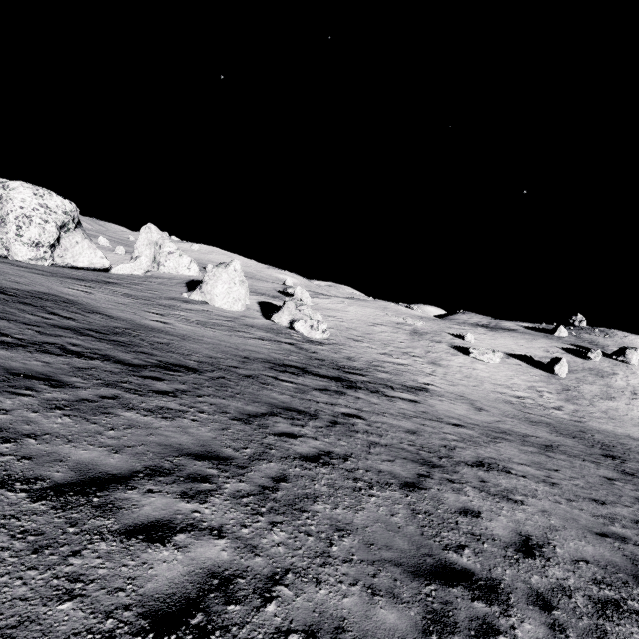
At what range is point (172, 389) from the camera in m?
8.39

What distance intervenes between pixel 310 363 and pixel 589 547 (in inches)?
523

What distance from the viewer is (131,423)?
5.97 meters

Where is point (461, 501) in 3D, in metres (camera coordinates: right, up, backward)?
(3.03, -3.88, -6.80)

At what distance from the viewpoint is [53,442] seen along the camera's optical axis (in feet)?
15.5

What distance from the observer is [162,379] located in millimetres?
8922

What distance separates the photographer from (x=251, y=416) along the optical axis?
812 centimetres

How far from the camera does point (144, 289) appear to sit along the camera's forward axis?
1143 inches

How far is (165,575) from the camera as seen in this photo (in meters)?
3.18

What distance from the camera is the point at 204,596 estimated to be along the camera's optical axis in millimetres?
3086

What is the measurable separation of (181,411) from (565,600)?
7.41 metres

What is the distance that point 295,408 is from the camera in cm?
980

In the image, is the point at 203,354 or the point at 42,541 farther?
the point at 203,354

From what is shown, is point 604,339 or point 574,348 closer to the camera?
point 574,348

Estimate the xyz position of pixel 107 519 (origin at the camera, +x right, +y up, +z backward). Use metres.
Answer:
(-2.41, -2.28, -3.63)

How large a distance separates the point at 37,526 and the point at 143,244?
57.5m

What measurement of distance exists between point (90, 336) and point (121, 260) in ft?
178

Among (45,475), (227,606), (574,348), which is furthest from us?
(574,348)

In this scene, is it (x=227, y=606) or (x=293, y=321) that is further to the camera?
(x=293, y=321)

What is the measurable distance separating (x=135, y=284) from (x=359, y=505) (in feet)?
105

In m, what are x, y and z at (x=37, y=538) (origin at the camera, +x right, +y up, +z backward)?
(-2.79, -2.16, -3.16)

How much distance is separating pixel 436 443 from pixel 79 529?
31.6 feet

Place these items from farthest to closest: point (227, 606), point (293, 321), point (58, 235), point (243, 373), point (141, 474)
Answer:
point (58, 235), point (293, 321), point (243, 373), point (141, 474), point (227, 606)
